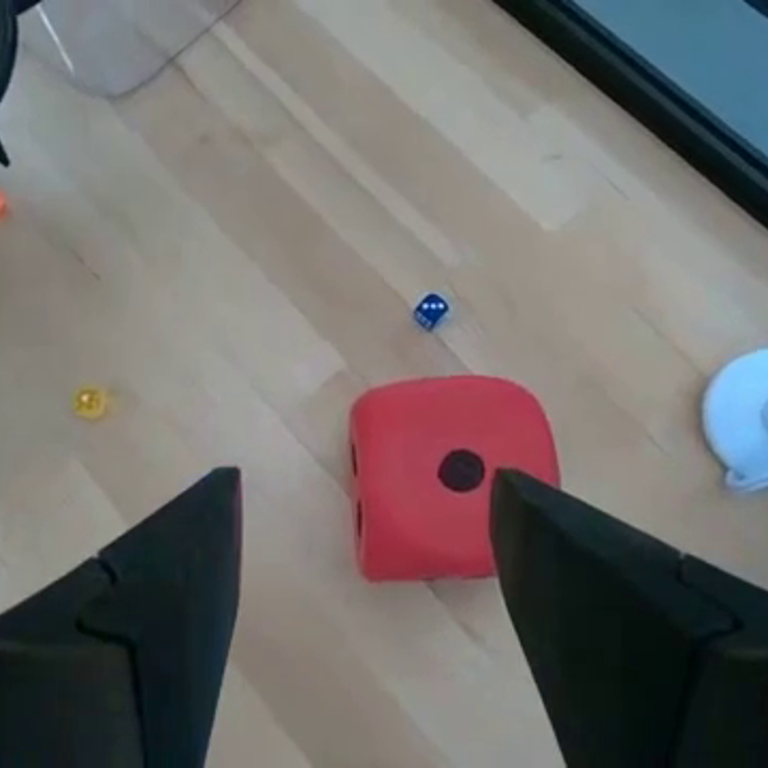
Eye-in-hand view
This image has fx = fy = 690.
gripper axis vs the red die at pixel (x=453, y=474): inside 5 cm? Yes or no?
no
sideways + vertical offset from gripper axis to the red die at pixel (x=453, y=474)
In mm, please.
46 mm to the right; 75 mm down
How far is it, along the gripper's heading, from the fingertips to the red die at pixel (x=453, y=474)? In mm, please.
147 mm
